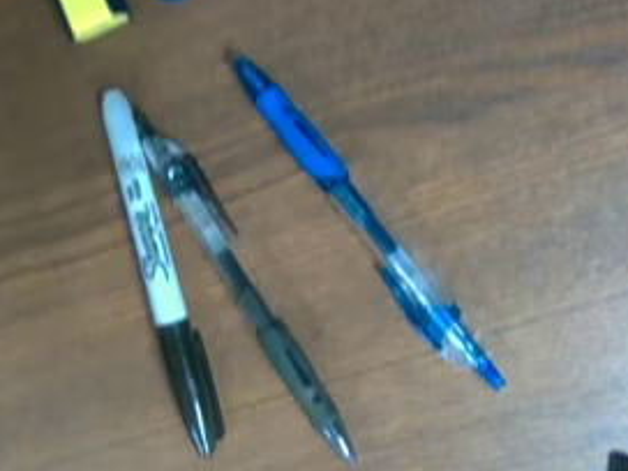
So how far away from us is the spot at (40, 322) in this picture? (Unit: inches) 11.1 inches
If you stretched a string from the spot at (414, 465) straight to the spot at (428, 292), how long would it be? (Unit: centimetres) 6.4 centimetres
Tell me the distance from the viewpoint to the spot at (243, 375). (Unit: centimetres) 27.6 centimetres
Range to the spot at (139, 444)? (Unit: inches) 11.1 inches
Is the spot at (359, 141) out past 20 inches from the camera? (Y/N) N
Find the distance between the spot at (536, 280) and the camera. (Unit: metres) 0.264 metres
